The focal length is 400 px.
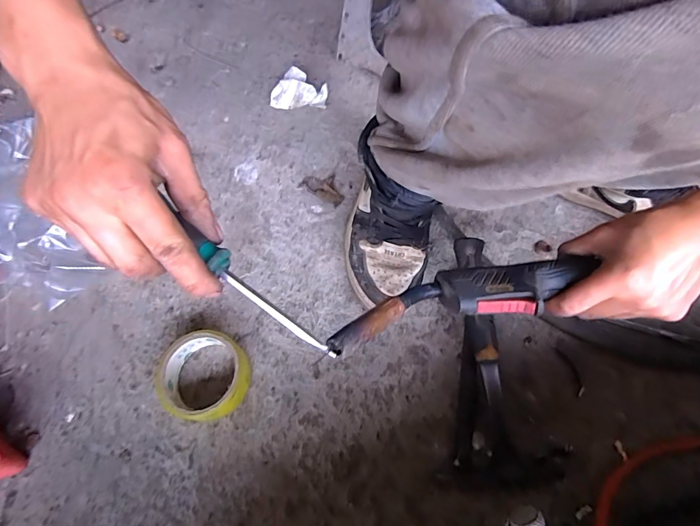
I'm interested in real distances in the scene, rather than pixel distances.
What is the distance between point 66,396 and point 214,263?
14.65 inches

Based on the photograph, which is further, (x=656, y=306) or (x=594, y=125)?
(x=656, y=306)

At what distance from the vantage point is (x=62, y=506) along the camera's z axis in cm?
43.1

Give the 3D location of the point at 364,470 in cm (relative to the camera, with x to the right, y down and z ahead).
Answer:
(1.5, 22.6, 44.0)

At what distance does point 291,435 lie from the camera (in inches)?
18.02

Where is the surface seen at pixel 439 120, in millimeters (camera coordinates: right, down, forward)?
(47, -75, 212)

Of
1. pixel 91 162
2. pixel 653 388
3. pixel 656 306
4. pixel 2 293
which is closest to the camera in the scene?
pixel 91 162

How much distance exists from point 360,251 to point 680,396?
0.408 meters

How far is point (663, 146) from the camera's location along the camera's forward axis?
0.407 feet

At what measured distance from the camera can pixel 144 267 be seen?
24.2 centimetres

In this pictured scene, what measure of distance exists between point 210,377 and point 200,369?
0.016m

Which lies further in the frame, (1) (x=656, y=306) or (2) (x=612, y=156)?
(1) (x=656, y=306)

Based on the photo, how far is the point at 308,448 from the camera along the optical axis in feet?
1.483

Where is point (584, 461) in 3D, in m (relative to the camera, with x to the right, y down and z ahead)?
(0.257, 0.218, 0.443)

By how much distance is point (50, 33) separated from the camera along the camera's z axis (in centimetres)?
21.7

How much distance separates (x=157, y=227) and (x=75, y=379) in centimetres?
38.3

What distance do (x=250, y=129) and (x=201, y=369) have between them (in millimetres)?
383

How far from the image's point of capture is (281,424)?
463mm

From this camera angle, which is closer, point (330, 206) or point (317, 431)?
point (317, 431)

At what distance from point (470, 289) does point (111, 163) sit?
0.258 meters

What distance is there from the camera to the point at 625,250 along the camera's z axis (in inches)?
12.45

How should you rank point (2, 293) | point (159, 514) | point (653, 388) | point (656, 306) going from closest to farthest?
point (656, 306) → point (159, 514) → point (653, 388) → point (2, 293)

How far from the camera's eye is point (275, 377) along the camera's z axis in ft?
1.590
